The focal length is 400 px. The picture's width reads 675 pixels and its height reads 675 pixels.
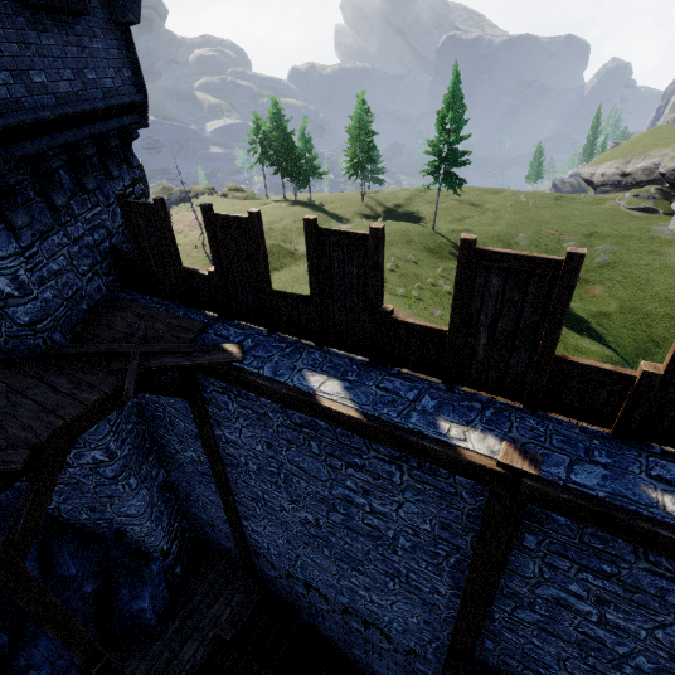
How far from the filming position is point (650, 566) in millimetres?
4214

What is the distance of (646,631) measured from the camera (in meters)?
4.72

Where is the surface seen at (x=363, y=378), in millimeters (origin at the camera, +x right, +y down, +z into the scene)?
(348, 572, 5668)

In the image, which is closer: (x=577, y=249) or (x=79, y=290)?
(x=577, y=249)

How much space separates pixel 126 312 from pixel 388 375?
501 cm

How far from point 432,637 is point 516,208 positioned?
53.7m

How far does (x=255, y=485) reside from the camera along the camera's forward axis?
26.0 ft

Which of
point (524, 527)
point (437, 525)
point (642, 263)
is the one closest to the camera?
point (524, 527)

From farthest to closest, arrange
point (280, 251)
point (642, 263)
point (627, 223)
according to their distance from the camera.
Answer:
1. point (627, 223)
2. point (642, 263)
3. point (280, 251)

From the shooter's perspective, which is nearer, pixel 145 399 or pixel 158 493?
pixel 145 399

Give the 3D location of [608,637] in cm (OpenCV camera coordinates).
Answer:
(328, 365, 509)

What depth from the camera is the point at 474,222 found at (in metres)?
49.7

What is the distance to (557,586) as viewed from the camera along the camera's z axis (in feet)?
16.6

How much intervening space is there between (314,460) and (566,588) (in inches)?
140

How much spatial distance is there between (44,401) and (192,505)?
6.26 metres

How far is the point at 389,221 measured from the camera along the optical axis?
47.2m

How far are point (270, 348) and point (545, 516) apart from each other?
166 inches

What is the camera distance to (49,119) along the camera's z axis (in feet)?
18.4

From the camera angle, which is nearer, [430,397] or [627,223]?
[430,397]

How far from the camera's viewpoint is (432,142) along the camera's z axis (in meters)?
39.6

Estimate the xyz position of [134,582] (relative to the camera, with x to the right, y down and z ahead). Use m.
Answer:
(-4.87, 5.84, 9.48)

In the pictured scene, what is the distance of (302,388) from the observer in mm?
5544

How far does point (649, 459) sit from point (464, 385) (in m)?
2.01
